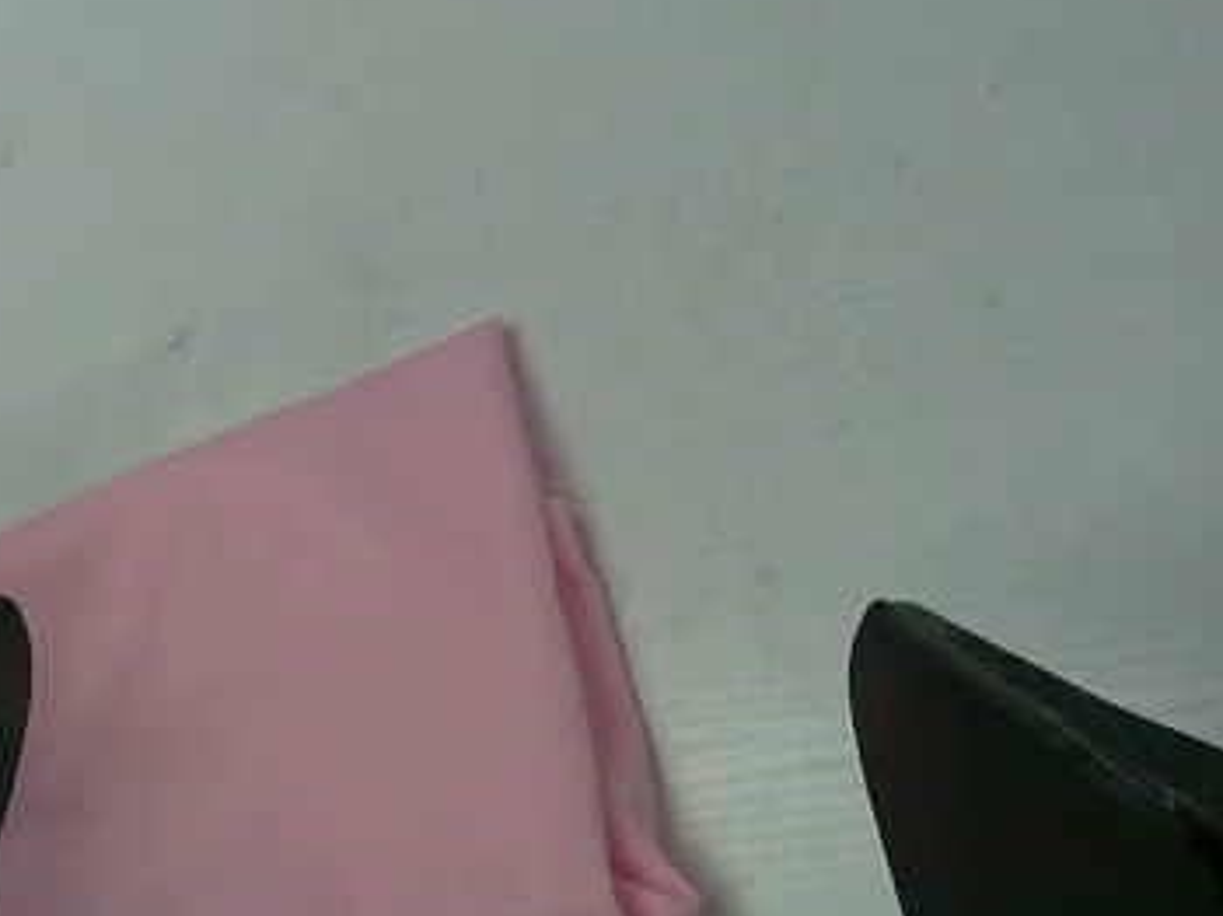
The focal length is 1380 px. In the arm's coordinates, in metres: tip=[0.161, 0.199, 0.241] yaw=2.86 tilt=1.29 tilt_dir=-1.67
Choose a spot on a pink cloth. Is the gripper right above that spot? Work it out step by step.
Pink cloth: at (333, 795)
Where the gripper would land: (940, 817)
Error right in the picture ≈ -0.166 m
Error up in the picture ≈ 0.012 m
Picture right, in the arm's axes = (cos(yaw), sin(yaw)) = (cos(2.86), sin(2.86)) = (-0.961, 0.278)
Picture up, in the arm's axes = (-sin(yaw), cos(yaw)) = (-0.278, -0.961)
Move = error right × picture right + error up × picture up = -0.166 × (-0.961, 0.278) + 0.012 × (-0.278, -0.961) = (0.156, -0.058) m
Goal = tip + move = (0.161, 0.199) + (0.156, -0.058) = (0.317, 0.141) m
Length of the move = √(0.156² + (-0.058)²) = 0.166 m
Lined up (within 0.02 m)? 0.166 ≥ 0.02, so no
